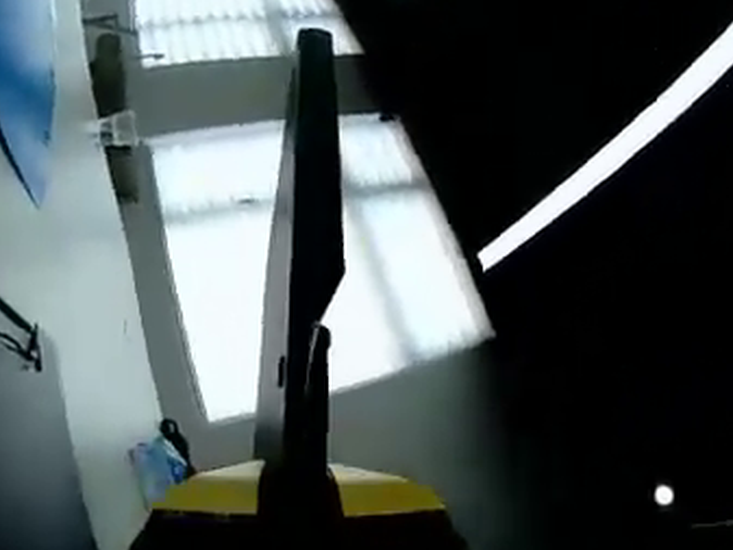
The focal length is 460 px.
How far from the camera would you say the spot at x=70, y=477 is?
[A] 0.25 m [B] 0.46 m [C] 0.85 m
[A] 0.25 m
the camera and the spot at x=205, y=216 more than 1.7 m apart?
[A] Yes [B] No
[A] Yes
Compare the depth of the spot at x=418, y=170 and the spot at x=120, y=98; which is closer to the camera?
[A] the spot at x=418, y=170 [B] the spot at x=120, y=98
[B] the spot at x=120, y=98
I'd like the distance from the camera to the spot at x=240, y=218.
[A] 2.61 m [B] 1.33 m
[A] 2.61 m
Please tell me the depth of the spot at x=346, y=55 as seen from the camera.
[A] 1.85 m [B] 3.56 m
[B] 3.56 m
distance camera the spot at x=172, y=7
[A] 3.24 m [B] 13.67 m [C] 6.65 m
[A] 3.24 m
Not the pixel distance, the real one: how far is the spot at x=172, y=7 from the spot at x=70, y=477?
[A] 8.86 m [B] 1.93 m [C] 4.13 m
[C] 4.13 m
